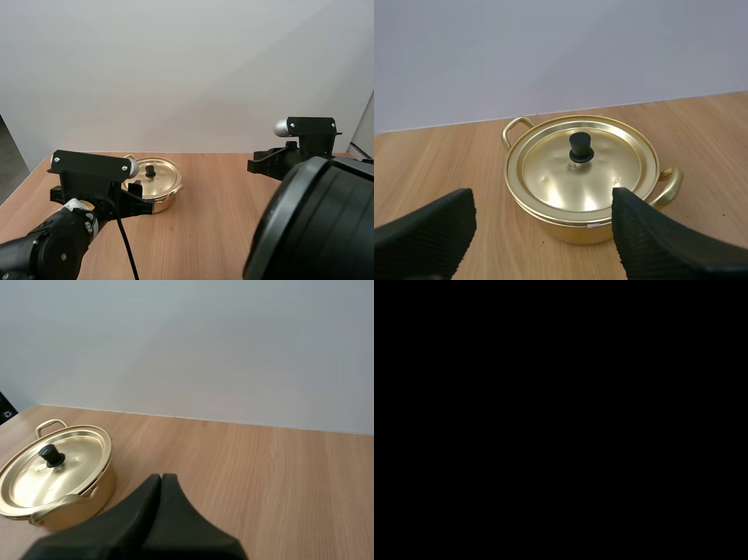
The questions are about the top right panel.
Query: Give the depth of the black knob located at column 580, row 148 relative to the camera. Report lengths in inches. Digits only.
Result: 10.1
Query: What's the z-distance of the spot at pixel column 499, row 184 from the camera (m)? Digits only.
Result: 0.355
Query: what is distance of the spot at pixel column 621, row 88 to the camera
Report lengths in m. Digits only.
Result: 0.474
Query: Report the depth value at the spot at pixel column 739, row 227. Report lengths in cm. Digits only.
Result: 27.1
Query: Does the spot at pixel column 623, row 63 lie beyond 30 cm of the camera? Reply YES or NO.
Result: YES
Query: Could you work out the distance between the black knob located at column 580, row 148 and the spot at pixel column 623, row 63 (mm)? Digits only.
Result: 254
